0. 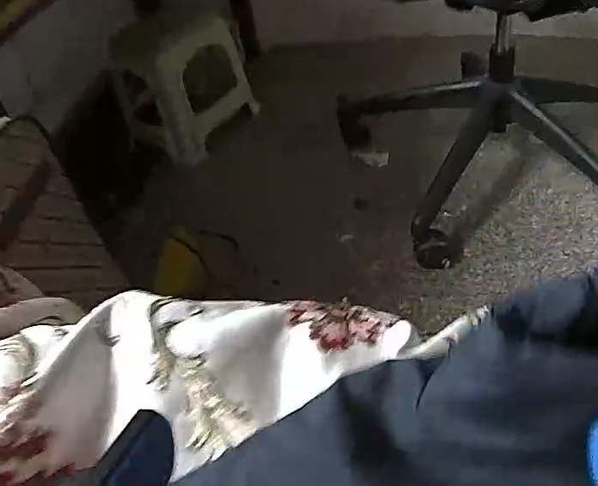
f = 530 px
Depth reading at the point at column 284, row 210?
104.8 centimetres

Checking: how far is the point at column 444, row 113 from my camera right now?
119.0 centimetres

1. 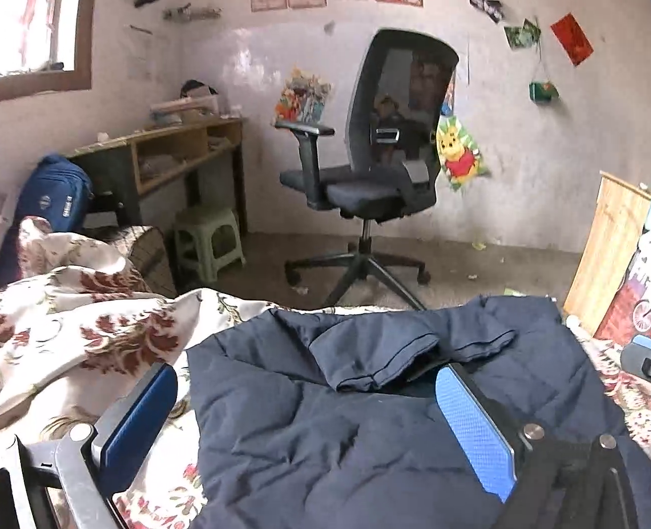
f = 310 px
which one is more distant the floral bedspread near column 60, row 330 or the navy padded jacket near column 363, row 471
The floral bedspread

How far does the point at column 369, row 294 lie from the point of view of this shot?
135.3 centimetres

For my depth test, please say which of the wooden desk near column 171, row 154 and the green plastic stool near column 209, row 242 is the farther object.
The green plastic stool

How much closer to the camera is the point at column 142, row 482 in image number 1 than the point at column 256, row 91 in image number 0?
121.1 centimetres

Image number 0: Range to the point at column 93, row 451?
25.6 centimetres

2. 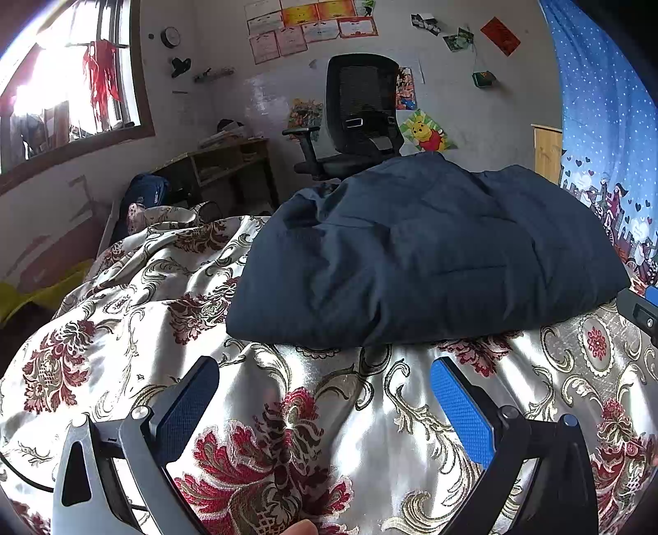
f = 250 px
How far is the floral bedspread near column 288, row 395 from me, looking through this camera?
21.1 centimetres

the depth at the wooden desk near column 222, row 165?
110.9 centimetres

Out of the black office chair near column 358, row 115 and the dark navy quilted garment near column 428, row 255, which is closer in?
The dark navy quilted garment

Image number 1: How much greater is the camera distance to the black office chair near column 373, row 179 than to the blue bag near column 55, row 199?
39.7 centimetres

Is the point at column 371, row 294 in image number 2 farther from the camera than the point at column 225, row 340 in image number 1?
Nope

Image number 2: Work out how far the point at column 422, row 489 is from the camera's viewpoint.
14.1 centimetres

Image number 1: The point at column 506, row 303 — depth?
42.2 centimetres

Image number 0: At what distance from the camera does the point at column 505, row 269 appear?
86.5 centimetres

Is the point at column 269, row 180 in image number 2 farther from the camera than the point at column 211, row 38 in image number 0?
Yep

